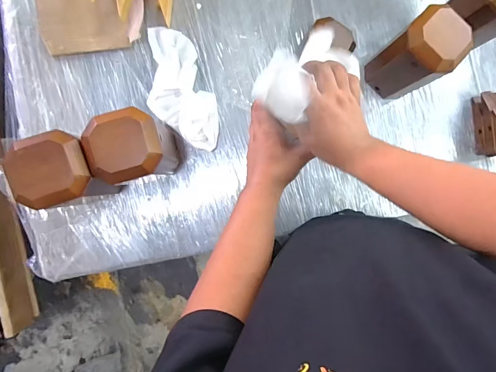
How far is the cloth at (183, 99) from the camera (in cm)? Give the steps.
Endpoints: (148, 28), (212, 151)
Real size ≈ 26.0 cm
Size in pixels = sqrt((212 - 148)^2 + (151 - 28)^2) = 139 px
Focal length ≈ 330 px
Distance = focal length * real size / size in pixels = 330 * 26.0 / 139 = 61.7 cm
